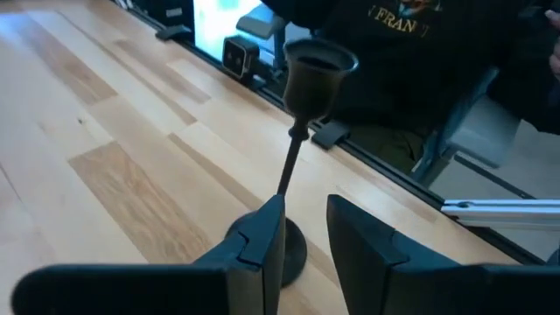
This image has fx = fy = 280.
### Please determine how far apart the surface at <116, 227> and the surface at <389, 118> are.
0.648 metres.

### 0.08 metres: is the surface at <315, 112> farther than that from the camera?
Yep.

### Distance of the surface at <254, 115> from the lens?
0.385 metres.

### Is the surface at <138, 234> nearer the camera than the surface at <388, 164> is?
Yep.

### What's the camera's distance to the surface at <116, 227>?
0.242 metres.

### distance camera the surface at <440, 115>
0.720 metres.

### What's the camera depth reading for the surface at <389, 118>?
0.714 metres.

